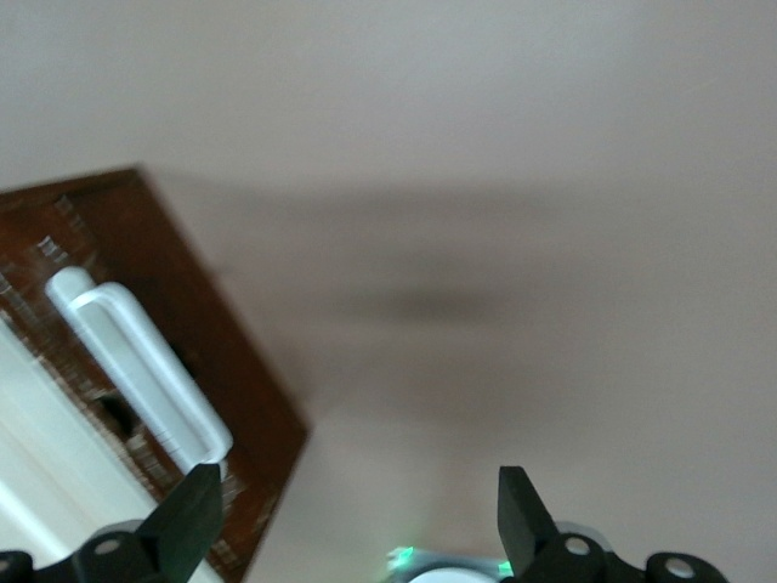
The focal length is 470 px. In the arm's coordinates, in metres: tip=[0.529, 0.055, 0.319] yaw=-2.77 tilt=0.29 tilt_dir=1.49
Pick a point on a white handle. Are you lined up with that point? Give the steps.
White handle: pixel (146, 371)
Where the gripper would land: (420, 214)
Gap right in the image ≈ -0.206 m
Gap up in the image ≈ -0.090 m
Image right, in the arm's axes = (cos(yaw), sin(yaw)) = (cos(-2.77), sin(-2.77)) = (-0.932, -0.363)
Image up, in the arm's axes = (-sin(yaw), cos(yaw)) = (0.363, -0.932)
Move = gap right × image right + gap up × image up = -0.206 × (-0.932, -0.363) + (-0.090) × (0.363, -0.932) = (0.159, 0.159) m
New position = tip + move = (0.529, 0.055) + (0.159, 0.159) = (0.688, 0.214) m
Length of the move = √(0.159² + 0.159²) = 0.225 m
Lined up (within 0.02 m)? 0.225 ≥ 0.02, so no
